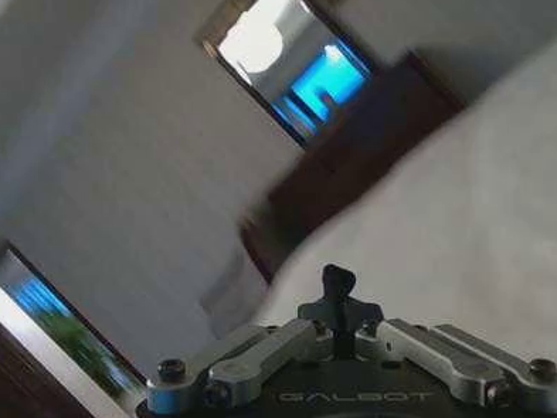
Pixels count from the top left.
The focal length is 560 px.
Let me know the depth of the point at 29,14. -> roughly 3.02 meters
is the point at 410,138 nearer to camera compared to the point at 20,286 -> yes
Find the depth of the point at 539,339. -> roughly 0.36 meters
